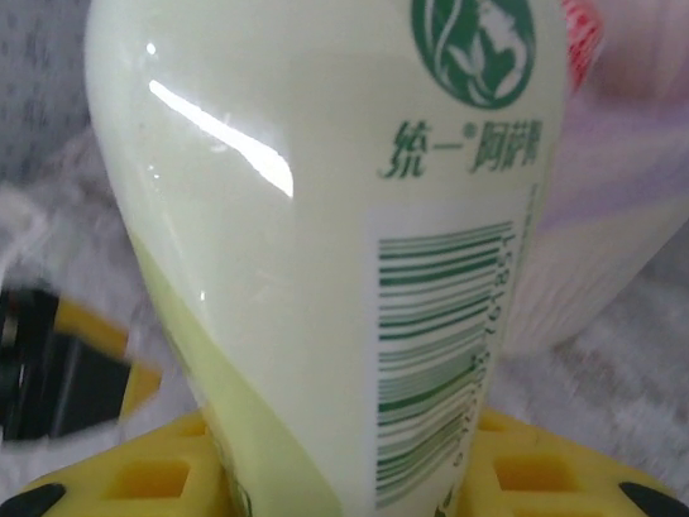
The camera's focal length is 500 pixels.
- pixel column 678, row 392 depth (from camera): 409 mm
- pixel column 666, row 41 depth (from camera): 344 mm
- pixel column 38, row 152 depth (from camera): 715 mm
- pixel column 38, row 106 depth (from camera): 683 mm
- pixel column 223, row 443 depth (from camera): 63 mm
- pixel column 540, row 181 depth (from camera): 62 mm
